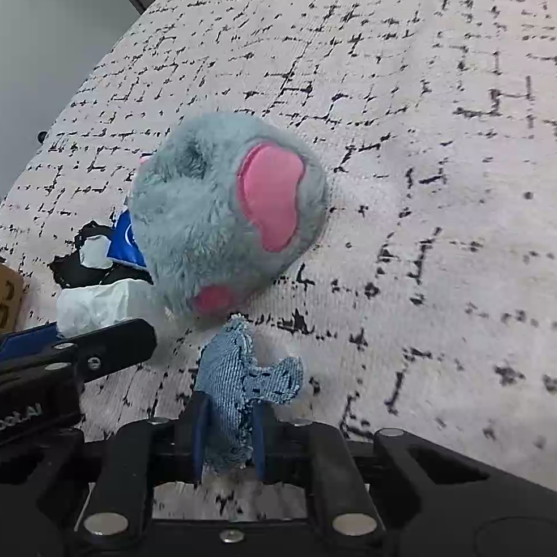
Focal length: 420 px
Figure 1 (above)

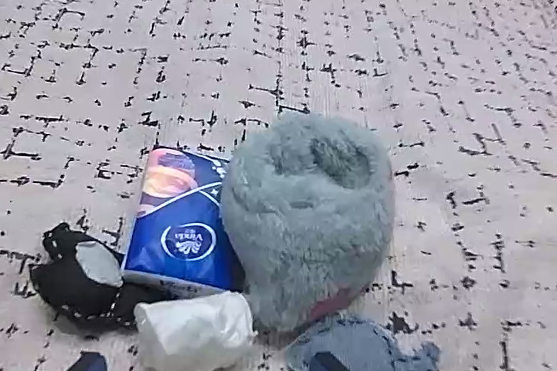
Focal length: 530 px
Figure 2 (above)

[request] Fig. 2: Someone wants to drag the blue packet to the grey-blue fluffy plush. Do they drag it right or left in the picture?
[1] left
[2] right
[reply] [2]
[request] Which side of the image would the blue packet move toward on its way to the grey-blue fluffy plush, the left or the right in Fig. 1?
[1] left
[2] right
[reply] [2]
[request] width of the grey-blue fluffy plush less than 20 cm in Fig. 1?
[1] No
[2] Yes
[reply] [2]
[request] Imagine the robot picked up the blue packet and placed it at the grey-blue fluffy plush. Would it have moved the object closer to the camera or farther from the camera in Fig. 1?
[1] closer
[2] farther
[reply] [1]
